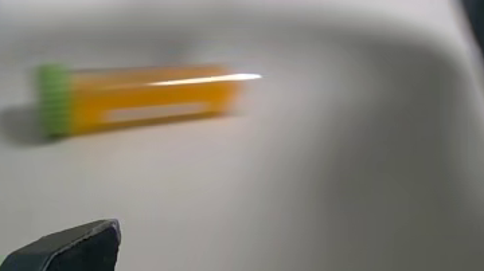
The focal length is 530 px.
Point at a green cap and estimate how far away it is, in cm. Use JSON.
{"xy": [53, 77], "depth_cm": 24.5}
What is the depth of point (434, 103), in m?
0.360
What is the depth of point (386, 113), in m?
0.335
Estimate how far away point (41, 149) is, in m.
0.248
